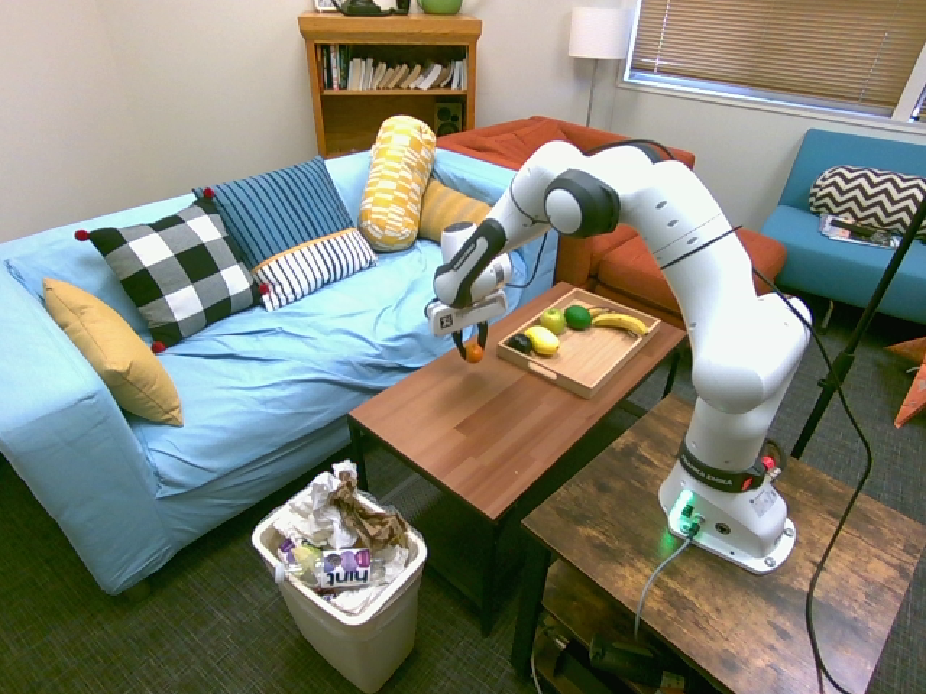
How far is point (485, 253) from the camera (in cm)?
106.4
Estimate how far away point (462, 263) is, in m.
1.112
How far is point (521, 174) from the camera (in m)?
1.021
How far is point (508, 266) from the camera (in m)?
1.212
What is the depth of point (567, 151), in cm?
91.8
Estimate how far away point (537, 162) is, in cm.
95.9
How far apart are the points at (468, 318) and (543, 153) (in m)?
0.503
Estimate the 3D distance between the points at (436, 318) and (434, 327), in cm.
2.3
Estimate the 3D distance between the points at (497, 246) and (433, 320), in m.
0.338
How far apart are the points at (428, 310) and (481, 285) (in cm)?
19.7
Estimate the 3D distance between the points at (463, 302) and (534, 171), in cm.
31.3
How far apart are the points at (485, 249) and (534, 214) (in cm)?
11.7
